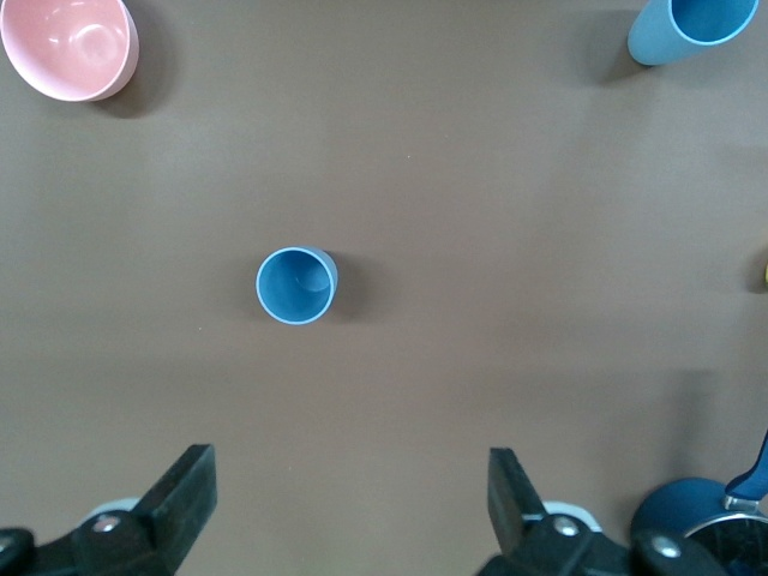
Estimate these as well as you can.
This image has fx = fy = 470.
EE-frame delta to the lighter blue cup located at (x=297, y=281): Left 0.094 meters, up 0.023 meters and forward 0.405 meters
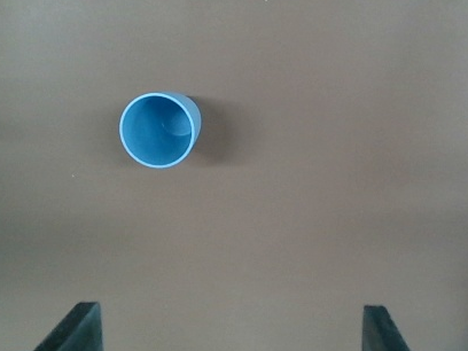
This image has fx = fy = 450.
EE-frame delta to the dusky blue cup located at (x=162, y=121): Left 0.114 meters, up 0.056 meters and forward 0.398 meters
